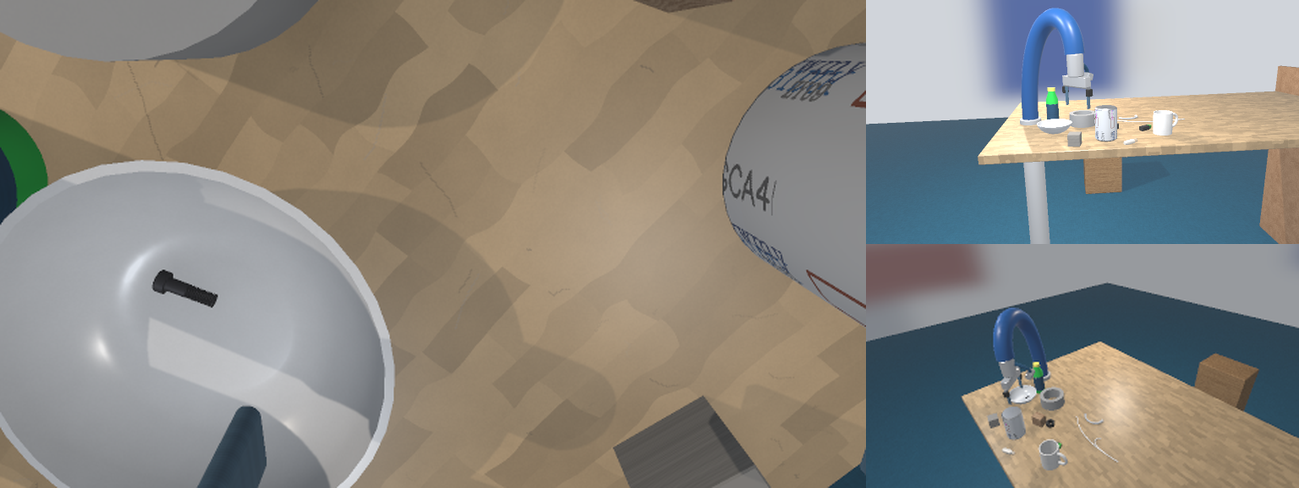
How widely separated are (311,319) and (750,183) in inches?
5.78

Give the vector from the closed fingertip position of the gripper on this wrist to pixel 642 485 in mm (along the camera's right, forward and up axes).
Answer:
(50, 98, -50)

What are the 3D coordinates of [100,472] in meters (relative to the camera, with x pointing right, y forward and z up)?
(-0.115, 0.198, -0.079)

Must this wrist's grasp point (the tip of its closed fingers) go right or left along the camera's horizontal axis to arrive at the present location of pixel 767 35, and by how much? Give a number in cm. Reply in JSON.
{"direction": "right", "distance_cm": 7.9}

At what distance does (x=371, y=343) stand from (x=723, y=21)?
5.76 inches

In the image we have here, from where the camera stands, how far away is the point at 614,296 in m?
0.203

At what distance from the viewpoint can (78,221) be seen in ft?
0.581

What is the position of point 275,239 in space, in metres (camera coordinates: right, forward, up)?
(-0.052, 0.190, 0.002)

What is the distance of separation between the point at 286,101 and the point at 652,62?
11.5 cm

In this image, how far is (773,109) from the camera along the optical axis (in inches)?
6.50

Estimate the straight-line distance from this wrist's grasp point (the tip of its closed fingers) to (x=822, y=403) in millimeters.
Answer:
169

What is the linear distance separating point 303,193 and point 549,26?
95 mm

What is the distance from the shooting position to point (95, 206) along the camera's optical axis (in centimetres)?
17.4

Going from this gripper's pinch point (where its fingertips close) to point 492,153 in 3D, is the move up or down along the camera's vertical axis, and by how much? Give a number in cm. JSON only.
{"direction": "up", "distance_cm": 6.3}

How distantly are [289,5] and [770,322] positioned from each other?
19.0 cm

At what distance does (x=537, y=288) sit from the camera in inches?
7.97

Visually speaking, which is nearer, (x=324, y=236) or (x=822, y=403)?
(x=324, y=236)

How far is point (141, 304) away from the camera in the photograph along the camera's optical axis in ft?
0.667

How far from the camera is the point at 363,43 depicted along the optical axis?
17.8 centimetres

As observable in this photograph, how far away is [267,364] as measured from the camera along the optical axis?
210 mm

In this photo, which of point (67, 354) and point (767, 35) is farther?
point (67, 354)

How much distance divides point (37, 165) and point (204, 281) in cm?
6.5

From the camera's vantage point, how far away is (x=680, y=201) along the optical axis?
19.2 centimetres

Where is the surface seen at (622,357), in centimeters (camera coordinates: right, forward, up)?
(6.9, 21.0, -4.1)

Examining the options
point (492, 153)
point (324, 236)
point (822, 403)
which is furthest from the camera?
point (822, 403)

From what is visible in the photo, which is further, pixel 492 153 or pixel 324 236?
pixel 492 153

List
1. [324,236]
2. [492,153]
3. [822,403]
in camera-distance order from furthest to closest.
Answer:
[822,403]
[492,153]
[324,236]
